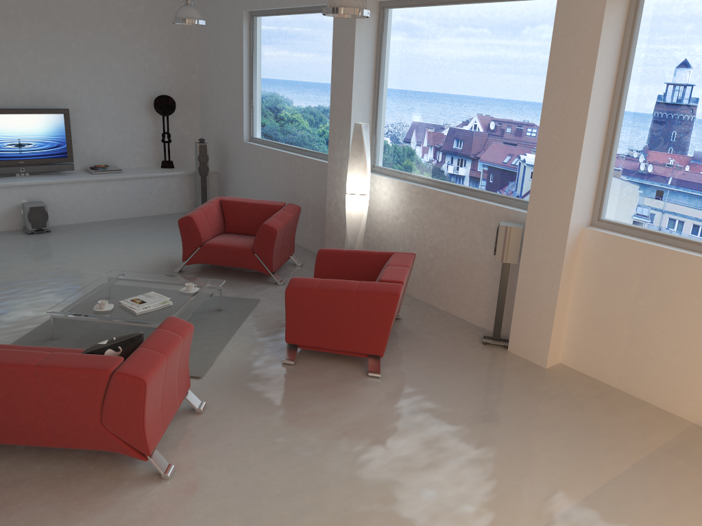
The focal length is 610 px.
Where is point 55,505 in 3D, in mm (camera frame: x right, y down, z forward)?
(-1587, 1304, 3261)

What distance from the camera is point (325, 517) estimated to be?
10.8ft

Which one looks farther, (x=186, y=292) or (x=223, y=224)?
(x=223, y=224)

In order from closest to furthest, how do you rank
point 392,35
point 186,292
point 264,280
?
point 186,292
point 392,35
point 264,280

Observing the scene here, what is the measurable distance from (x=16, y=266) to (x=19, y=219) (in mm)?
1677

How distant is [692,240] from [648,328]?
71 cm

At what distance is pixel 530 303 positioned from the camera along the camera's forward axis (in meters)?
5.11

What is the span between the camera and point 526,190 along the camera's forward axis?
537cm

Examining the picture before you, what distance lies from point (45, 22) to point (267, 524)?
7.88 m

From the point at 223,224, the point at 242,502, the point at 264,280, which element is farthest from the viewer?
the point at 223,224

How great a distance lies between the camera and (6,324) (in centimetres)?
538

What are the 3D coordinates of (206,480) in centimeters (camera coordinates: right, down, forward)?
(-84, 126, 352)

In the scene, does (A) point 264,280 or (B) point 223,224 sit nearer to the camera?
(A) point 264,280

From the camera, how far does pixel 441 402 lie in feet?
14.7

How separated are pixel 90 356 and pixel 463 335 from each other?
339 centimetres

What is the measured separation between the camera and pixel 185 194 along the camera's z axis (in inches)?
379

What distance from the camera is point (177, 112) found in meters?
9.80

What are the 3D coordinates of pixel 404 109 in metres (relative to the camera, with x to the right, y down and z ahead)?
(0.56, -1.62, 6.42)

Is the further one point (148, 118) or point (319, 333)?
point (148, 118)

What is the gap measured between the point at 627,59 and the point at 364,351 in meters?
2.96

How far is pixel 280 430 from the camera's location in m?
4.03

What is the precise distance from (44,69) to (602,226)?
7.64m

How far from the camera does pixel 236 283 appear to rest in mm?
6685
